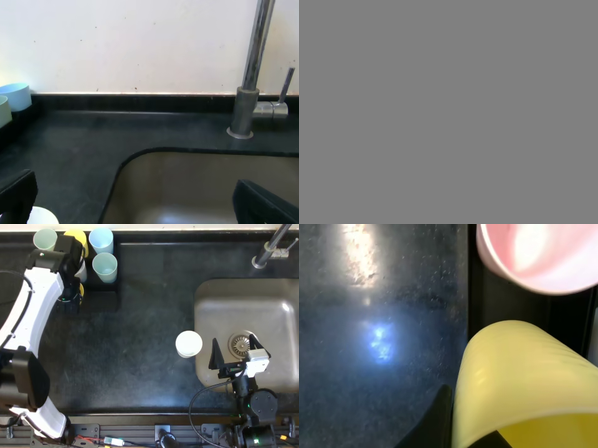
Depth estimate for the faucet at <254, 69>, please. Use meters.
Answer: 0.36
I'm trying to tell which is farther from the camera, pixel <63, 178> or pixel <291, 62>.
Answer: pixel <291, 62>
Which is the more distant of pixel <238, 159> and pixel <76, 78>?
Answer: pixel <76, 78>
